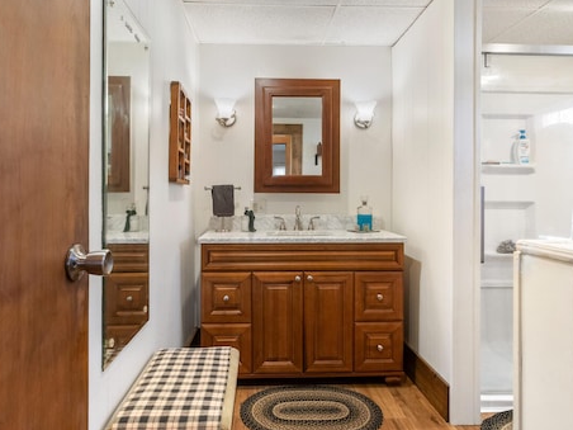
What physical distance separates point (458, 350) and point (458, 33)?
1626 millimetres

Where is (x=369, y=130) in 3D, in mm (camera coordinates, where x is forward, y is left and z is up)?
(2988, -642, 662)

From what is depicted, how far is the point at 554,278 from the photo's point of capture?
1114 millimetres

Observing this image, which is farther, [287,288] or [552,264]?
[287,288]

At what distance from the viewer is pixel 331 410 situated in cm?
215

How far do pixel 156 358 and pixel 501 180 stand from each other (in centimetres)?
225

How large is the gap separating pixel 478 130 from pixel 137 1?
1696mm

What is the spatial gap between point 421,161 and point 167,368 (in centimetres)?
183

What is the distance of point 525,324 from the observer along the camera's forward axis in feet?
4.09

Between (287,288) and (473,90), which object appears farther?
(287,288)

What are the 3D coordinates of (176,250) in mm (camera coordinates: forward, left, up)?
(2274, 638, -202)

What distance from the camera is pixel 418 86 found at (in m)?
2.43

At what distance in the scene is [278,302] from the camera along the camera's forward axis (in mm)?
2379

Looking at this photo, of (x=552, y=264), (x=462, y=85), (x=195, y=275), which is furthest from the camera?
(x=195, y=275)

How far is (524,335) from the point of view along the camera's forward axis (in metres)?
1.25

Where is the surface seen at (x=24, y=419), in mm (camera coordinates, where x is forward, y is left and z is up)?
(544, 357, -277)

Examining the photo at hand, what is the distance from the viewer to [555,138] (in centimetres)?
247

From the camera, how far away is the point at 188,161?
2470 mm

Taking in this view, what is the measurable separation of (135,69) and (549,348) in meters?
1.64

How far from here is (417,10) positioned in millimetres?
2339

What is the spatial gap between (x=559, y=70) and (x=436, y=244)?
137 cm

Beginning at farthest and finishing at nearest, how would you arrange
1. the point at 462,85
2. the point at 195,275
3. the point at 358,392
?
the point at 195,275
the point at 358,392
the point at 462,85

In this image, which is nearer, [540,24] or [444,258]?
[444,258]
